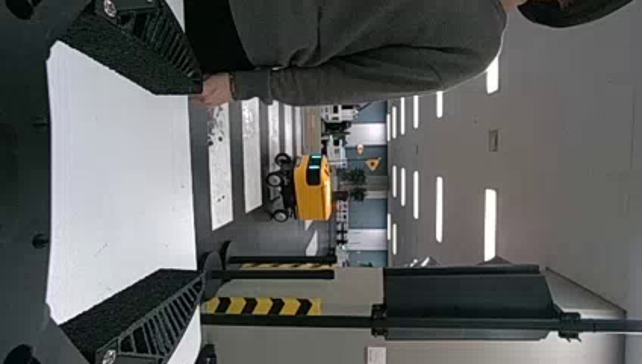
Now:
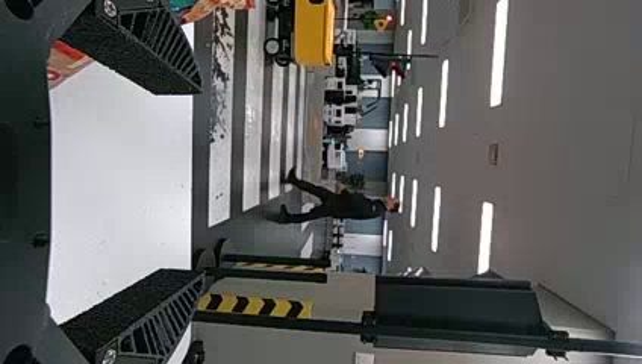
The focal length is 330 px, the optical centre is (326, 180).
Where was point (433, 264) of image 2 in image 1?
[439, 254]
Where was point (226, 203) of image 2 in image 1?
[228, 206]
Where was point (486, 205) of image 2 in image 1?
[489, 192]
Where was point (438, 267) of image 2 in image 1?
[444, 257]
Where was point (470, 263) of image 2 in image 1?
[476, 251]
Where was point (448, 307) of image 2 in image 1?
[458, 295]
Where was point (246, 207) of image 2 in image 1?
[248, 208]
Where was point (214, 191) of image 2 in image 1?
[215, 194]
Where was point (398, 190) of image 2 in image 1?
[400, 183]
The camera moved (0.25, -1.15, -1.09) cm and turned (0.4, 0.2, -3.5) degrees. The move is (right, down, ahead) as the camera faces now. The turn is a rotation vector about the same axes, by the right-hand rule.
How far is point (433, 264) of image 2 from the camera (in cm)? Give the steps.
In image 1: (439, 254)
Lens distortion: small
Without the rotation = (439, 254) rotated by (-0.4, -0.2, 3.5) degrees = (433, 263)
Disparity in y = 263 − 264 = -1 px, too small to triangulate
Depth ≈ 622.3 cm
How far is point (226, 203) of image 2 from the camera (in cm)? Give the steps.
In image 1: (228, 206)
Lens distortion: small
Without the rotation = (228, 206) rotated by (-0.4, -0.2, 3.5) degrees = (225, 202)
Disparity in x = 225 − 226 = -1 px, too small to triangulate
Depth ≈ 270.9 cm
